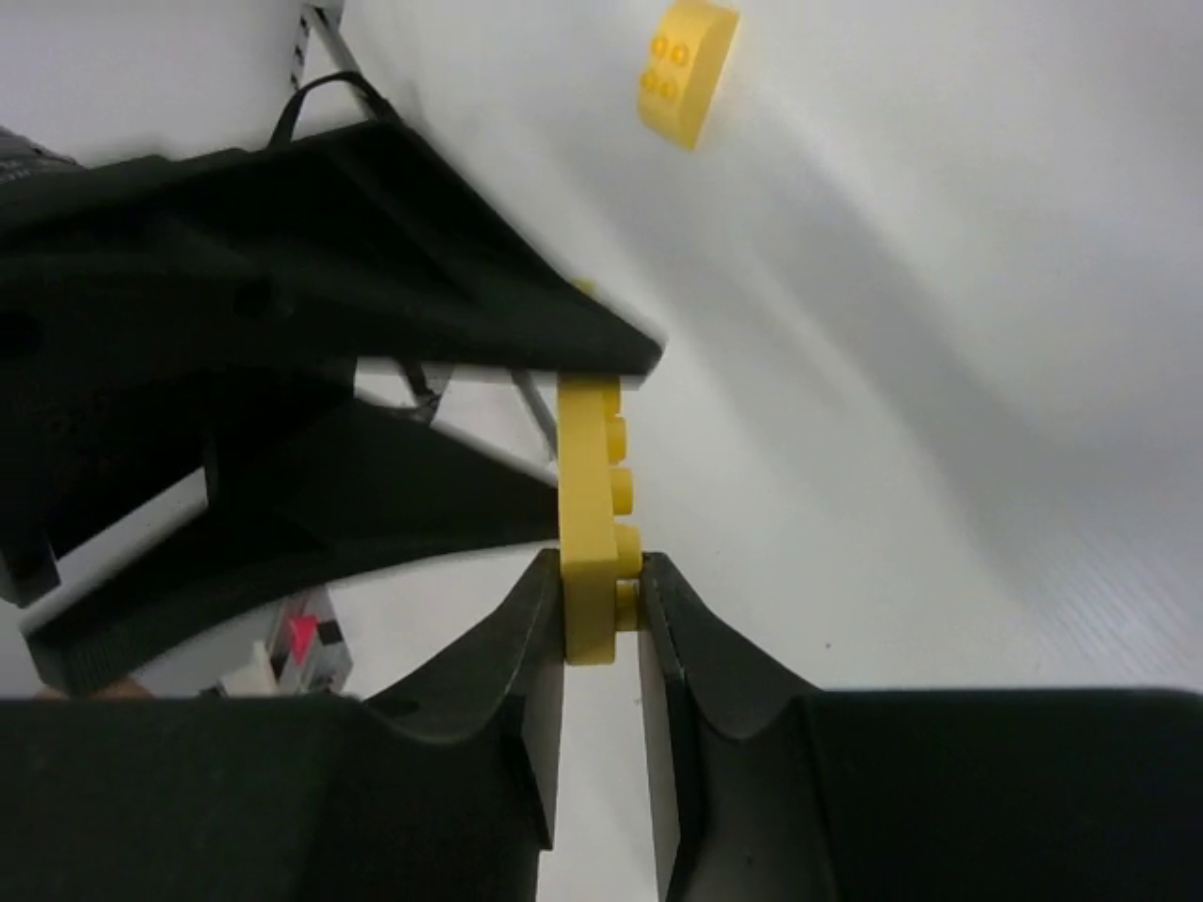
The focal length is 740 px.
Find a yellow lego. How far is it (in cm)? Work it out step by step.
Position in the image: (696, 32)
Endpoints: (651, 59), (717, 82)
Span in pixels = sqrt((717 - 651)**2 + (82 - 59)**2) = 70 px
Actual span ~ 3.4 cm
Depth = focal length * actual span / span in pixels = 740 * 3.4 / 70 = 35.9 cm
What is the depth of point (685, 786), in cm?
6.4
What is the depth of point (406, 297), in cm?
13.3
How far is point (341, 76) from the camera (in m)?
0.587
